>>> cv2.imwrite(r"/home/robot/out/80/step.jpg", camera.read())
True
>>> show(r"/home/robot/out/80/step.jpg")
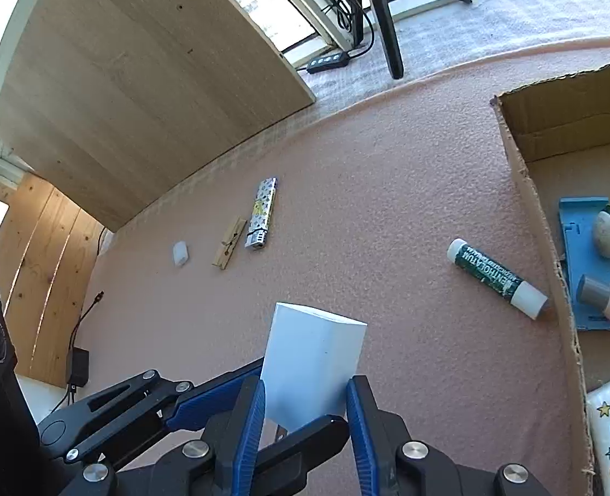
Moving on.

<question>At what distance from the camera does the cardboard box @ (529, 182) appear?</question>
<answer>131 millimeters</answer>
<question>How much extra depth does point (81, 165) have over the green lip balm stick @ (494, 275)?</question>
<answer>356 millimeters</answer>
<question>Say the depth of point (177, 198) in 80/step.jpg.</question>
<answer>522 millimeters</answer>
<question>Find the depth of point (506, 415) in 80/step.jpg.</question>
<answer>144 millimeters</answer>
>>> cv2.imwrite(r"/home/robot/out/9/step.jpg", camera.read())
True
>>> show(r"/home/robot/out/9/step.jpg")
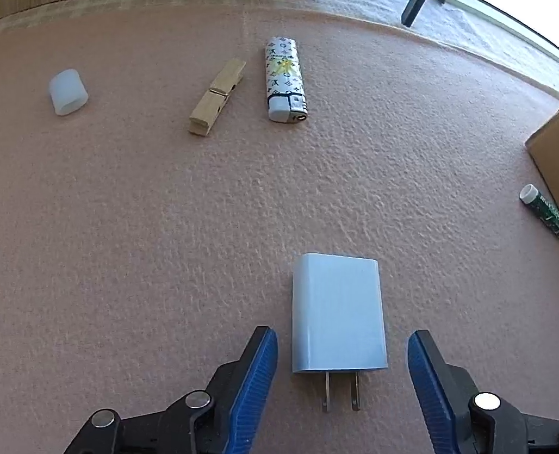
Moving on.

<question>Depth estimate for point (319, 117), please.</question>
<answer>201 millimeters</answer>
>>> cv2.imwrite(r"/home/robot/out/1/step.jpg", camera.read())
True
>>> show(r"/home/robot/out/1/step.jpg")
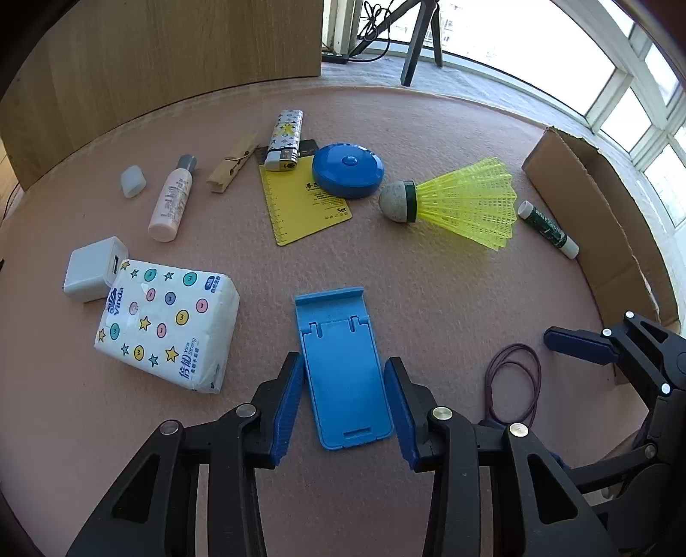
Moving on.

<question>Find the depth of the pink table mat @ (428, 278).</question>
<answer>151 millimeters</answer>
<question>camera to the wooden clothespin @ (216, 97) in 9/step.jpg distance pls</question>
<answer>176 millimeters</answer>
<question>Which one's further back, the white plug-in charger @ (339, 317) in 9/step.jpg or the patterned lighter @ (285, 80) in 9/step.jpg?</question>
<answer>the patterned lighter</answer>
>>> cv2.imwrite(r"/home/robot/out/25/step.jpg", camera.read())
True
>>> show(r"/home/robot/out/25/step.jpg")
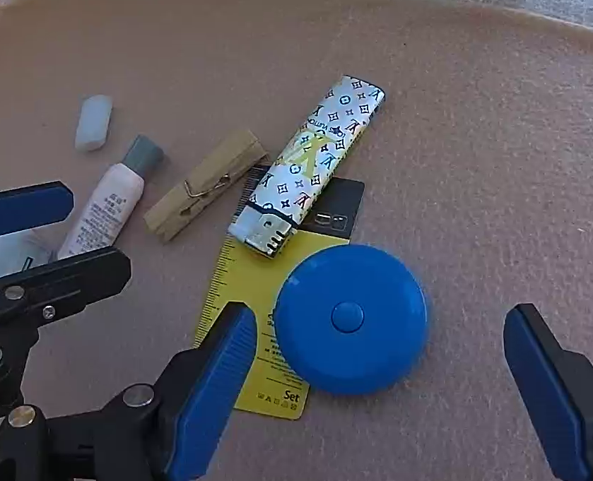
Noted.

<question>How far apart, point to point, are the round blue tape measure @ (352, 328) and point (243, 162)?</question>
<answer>85 millimeters</answer>
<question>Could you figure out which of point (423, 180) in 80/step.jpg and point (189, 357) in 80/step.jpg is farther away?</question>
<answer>point (189, 357) in 80/step.jpg</answer>
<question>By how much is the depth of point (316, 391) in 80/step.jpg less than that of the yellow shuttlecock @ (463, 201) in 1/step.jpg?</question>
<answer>23 millimeters</answer>
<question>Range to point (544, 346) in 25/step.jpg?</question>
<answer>84 millimeters</answer>
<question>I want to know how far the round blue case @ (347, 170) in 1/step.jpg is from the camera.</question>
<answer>161 millimeters</answer>
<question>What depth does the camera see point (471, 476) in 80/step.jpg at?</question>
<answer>62 millimeters</answer>
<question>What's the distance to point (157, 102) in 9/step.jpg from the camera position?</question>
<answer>181 millimeters</answer>
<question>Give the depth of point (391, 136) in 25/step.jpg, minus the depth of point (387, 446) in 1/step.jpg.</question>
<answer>55 millimeters</answer>
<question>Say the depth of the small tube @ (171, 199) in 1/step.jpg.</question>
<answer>137 millimeters</answer>
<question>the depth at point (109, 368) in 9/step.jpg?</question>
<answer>116 millimeters</answer>
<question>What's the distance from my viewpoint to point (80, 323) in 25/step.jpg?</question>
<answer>190 millimeters</answer>
